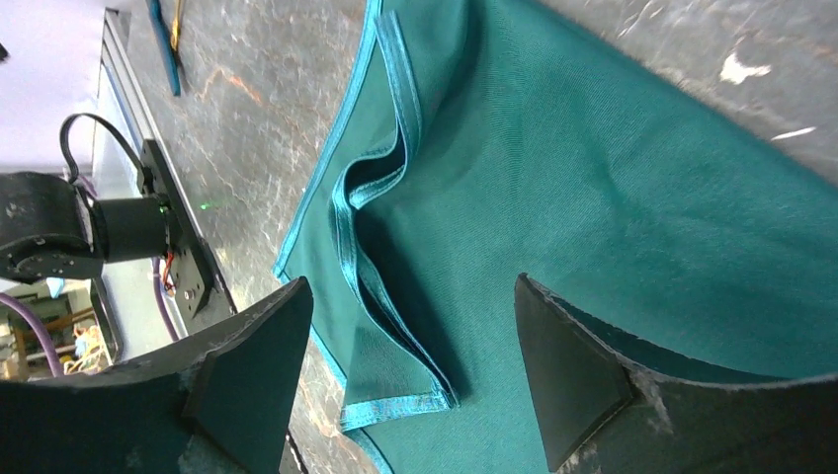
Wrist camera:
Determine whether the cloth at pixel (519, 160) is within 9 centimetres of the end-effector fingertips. yes
